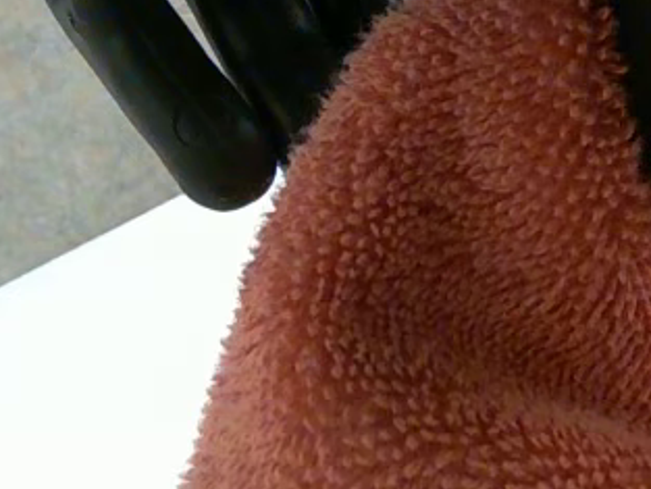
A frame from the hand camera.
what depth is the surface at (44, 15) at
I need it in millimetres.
663 mm from the camera.
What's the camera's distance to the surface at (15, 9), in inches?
Roughly 25.8 in from the viewpoint.
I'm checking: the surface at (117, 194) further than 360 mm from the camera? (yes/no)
Yes.
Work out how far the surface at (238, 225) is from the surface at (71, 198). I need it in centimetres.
Best guess: 17.7 cm.
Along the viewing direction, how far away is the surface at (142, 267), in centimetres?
The depth is 63.3 cm.
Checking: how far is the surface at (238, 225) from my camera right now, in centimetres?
Roughly 63.1 cm from the viewpoint.
